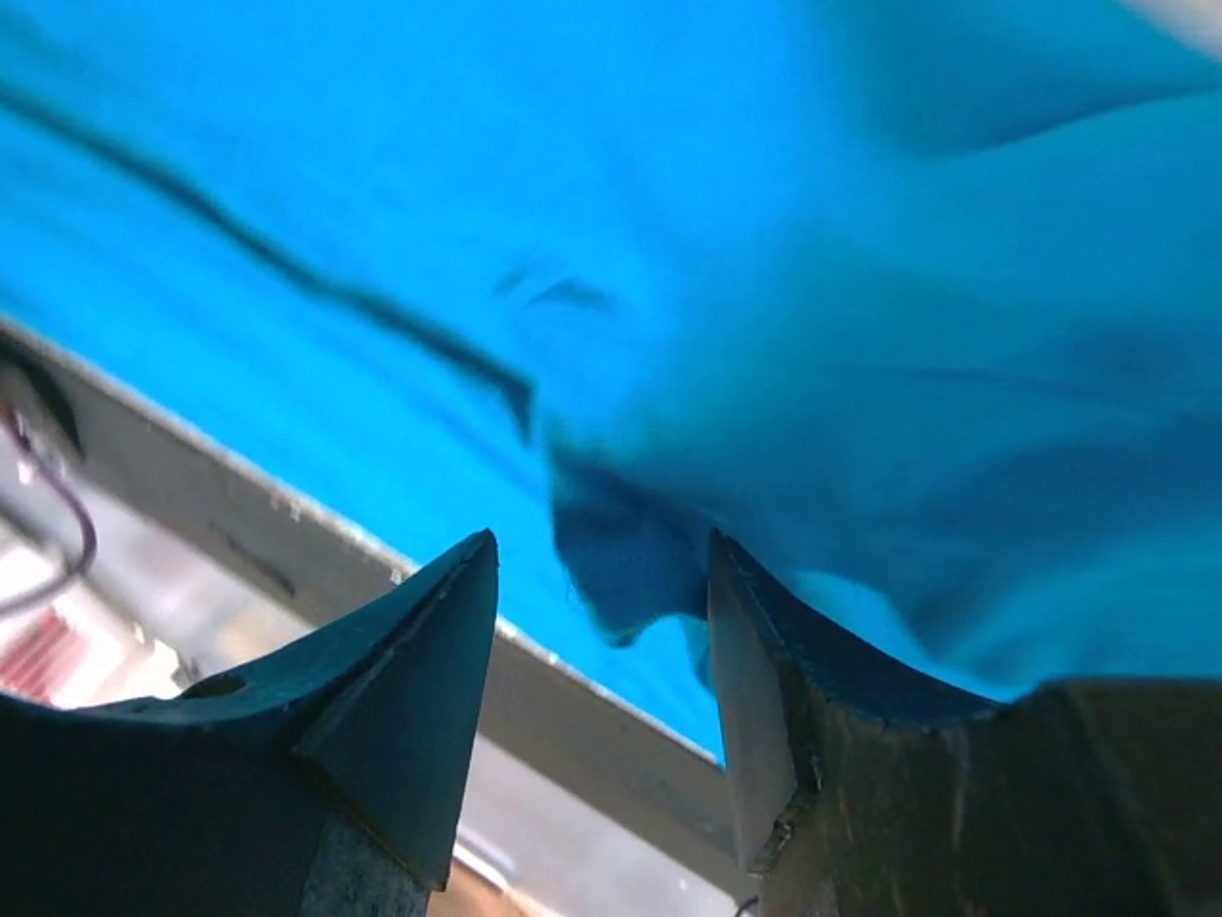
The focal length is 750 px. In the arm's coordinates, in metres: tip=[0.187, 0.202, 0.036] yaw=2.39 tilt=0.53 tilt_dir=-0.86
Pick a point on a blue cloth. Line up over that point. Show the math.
Blue cloth: pixel (846, 285)
Spot straight below the gripper: (651, 479)
Gap right in the picture ≈ 0.031 m
Gap up in the picture ≈ 0.059 m
Picture right, in the arm's axes = (cos(yaw), sin(yaw)) = (cos(2.39), sin(2.39)) = (-0.731, 0.683)
Picture up, in the arm's axes = (-sin(yaw), cos(yaw)) = (-0.683, -0.731)
Move = gap right * picture right + gap up * picture up = 0.031 * (-0.731, 0.683) + 0.059 * (-0.683, -0.731) = (-0.063, -0.022) m
New position = tip + move = (0.187, 0.202) + (-0.063, -0.022) = (0.124, 0.180) m
Distance to move = sqrt((-0.063)^2 + (-0.022)^2) = 0.067 m
Lined up already (within 0.02 m)? 0.067 >= 0.02, so no
